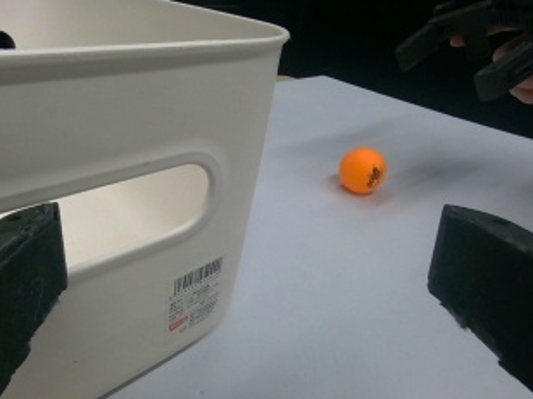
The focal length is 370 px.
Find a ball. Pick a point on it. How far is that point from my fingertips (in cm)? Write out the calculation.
Where the fingertips would meet: at (247, 213), depth: about 11.2 cm
Ball: at (363, 170), depth: about 32.2 cm
Forward = object depth - fingertip depth = 32.2 - 11.2 = 21.0 cm
Right of the fingertips: about 12.0 cm
Down from the fingertips: about -2.5 cm
Distance = sqrt(forward^2 + right^2 + down^2) = sqrt(21.0^2 + 12.0^2 + (-2.5)^2) = 24.3 cm
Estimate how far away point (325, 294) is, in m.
0.230
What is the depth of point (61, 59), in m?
0.088
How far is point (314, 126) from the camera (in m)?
0.485
